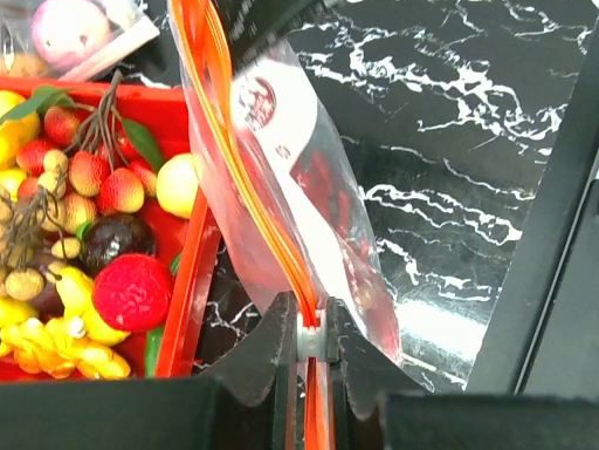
From this vantage point, how far off is the point at x=132, y=39? No need to be exact.
Answer:
17 inches or so.
Estimate how far from the lens the point at x=496, y=380 is. No need to be exact.
Answer:
Roughly 15 inches from the viewpoint.
How far do you reckon the point at x=132, y=39 is from the point at x=530, y=340? No need to be exact.
Answer:
Roughly 18 inches.
Estimate depth: the point at x=488, y=373. No need to be exact.
Answer:
15 inches.
Is the point at x=530, y=340 nearer to the camera than the point at x=1, y=162, or the other way round?
Answer:
Closer: the point at x=530, y=340
Depth estimate for the point at x=491, y=287, please. No need to be exact.
Answer:
Close to 15 inches.
Range to the point at x=378, y=219? No need to be exact.
Answer:
Its depth is about 17 inches.
